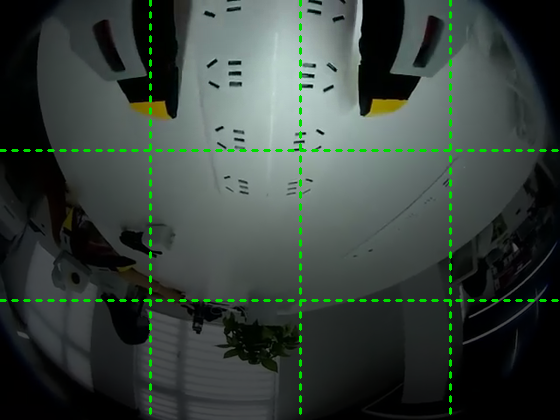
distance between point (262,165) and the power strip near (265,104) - 5 centimetres
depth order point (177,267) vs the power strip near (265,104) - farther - Point (177,267)
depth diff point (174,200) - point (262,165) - 8 centimetres
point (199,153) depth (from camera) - 16 centimetres
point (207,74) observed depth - 8 centimetres
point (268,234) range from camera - 27 centimetres
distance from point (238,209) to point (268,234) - 7 centimetres
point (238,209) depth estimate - 23 centimetres
